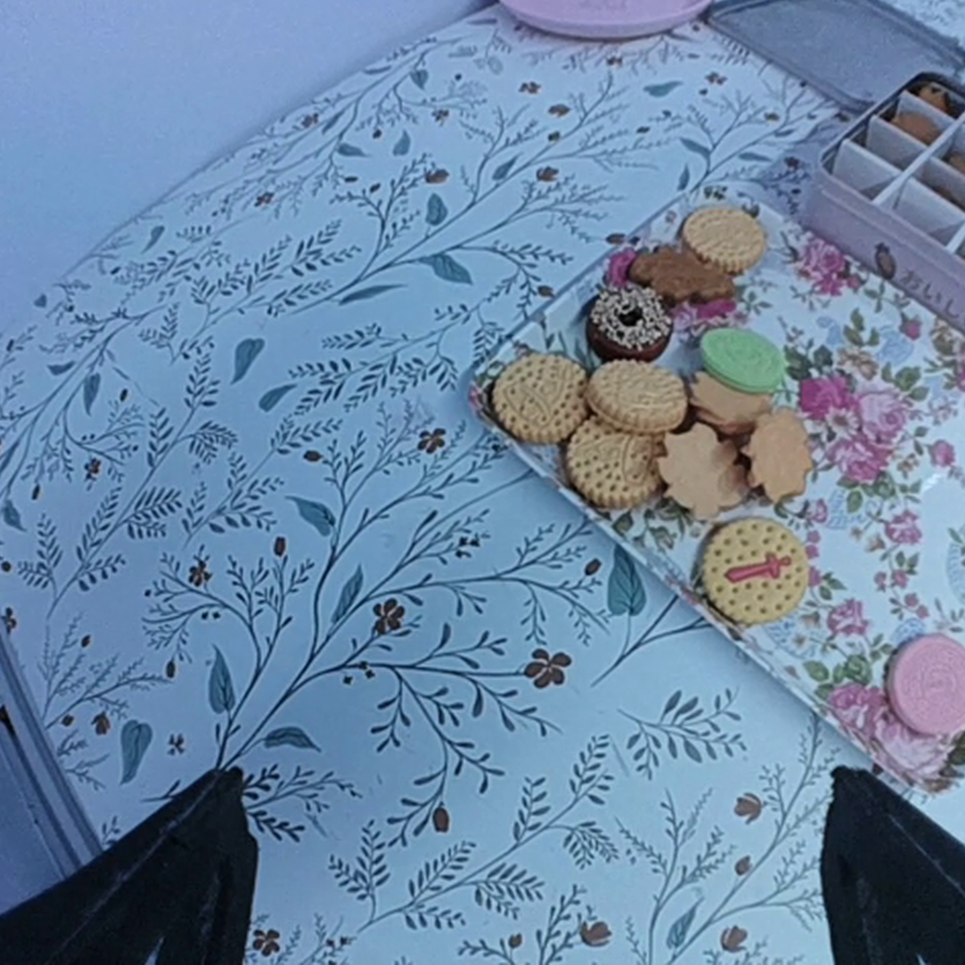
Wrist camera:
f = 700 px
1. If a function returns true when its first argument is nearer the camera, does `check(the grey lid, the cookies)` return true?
No
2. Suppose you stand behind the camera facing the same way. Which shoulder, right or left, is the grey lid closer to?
Right
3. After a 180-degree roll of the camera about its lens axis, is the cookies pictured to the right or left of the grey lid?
Right
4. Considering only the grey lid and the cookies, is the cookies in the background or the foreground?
The foreground
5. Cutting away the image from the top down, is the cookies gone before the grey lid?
No
